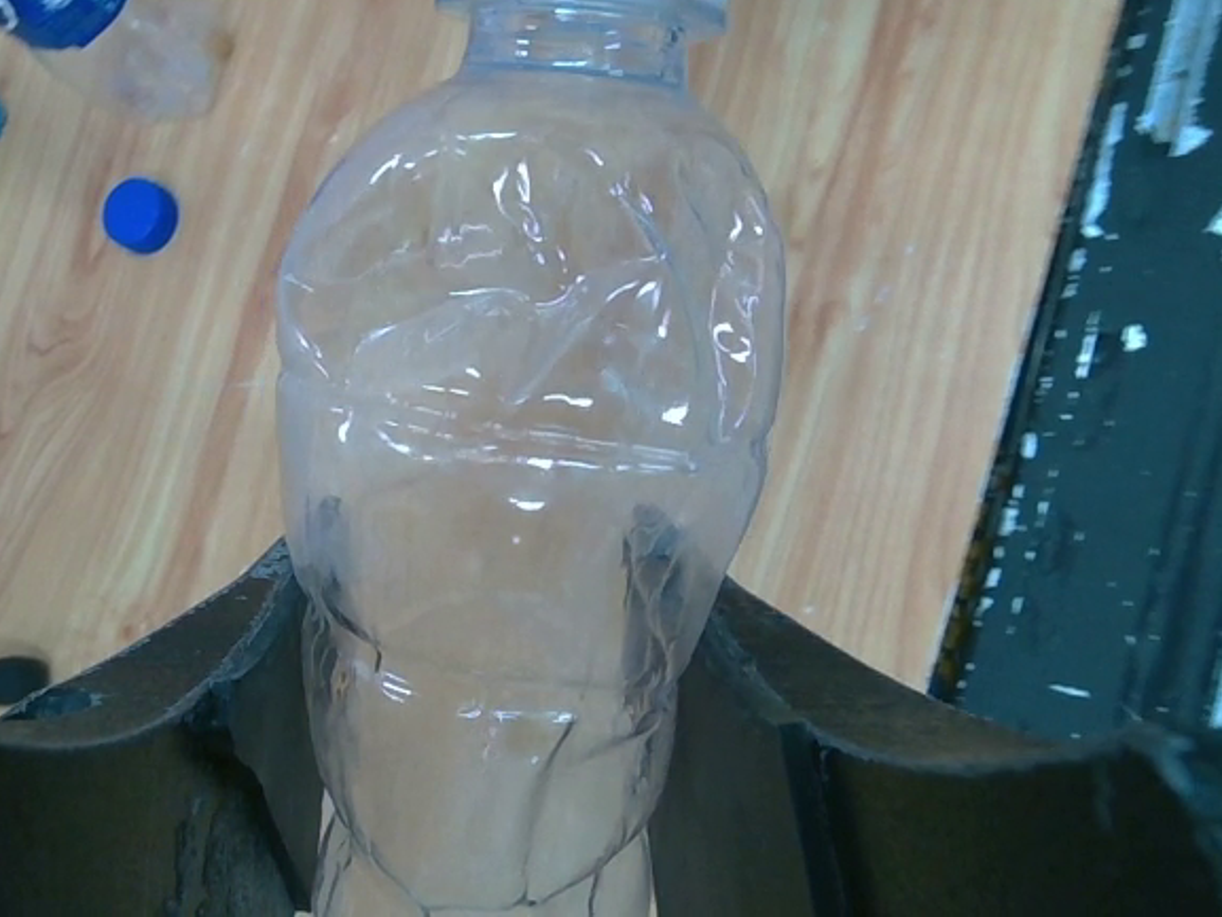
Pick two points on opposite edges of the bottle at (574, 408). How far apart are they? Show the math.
True size ≈ 5.2 cm
Opposite edges: (278, 408), (774, 408)
Apparent size = 774 − 278 = 496 px
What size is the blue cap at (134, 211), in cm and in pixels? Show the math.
True size ≈ 3.1 cm
Opposite edges: (106, 198), (175, 232)
Apparent size = √((175 − 106)² + (232 − 198)²) = 77 px
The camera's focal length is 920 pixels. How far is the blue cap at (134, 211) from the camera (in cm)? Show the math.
Depth = focal length × true size / apparent size = 920 × 3.1 / 77 = 37.0 cm
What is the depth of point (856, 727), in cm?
6.8
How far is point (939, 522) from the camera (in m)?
0.28
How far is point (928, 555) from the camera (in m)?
0.28
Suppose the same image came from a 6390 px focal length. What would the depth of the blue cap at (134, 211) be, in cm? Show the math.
Depth = focal length × true size / apparent size = 6390 × 3.1 / 77 = 257.3 cm
